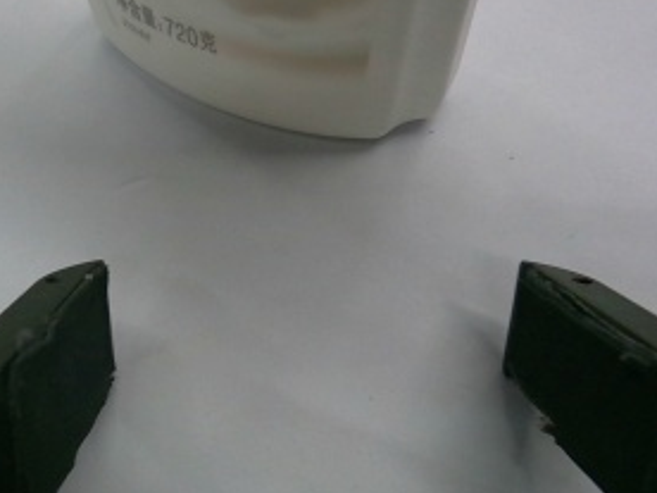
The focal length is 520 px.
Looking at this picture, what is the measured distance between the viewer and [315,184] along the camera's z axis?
0.413 ft

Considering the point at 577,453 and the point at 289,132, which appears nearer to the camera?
the point at 577,453

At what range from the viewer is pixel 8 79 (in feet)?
0.435

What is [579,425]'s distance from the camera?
0.078m

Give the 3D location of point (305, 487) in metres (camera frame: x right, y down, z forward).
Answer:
(-0.004, 0.044, 0.094)

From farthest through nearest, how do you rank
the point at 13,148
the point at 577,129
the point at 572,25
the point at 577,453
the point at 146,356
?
the point at 572,25, the point at 577,129, the point at 13,148, the point at 146,356, the point at 577,453

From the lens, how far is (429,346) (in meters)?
0.110

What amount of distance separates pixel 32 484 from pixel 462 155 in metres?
0.115

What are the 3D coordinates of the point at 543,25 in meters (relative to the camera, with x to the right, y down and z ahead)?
(0.062, -0.065, 0.162)

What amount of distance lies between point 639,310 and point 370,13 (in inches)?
2.54

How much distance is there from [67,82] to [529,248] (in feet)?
0.410

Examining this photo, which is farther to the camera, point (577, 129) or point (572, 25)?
point (572, 25)

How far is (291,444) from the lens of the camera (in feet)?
0.318

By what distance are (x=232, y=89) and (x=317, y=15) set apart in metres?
0.031

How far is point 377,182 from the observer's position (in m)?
0.128

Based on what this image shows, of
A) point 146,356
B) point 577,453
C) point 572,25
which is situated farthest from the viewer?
point 572,25

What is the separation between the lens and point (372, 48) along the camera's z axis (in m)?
0.102

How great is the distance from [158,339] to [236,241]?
0.092 feet

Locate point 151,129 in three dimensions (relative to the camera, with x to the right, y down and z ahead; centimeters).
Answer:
(-4.6, -3.0, 12.9)

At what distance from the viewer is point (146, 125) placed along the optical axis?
0.129 meters

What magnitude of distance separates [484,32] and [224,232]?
3.89 inches

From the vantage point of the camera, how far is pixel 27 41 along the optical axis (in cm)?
14.0

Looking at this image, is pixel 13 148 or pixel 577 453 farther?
pixel 13 148
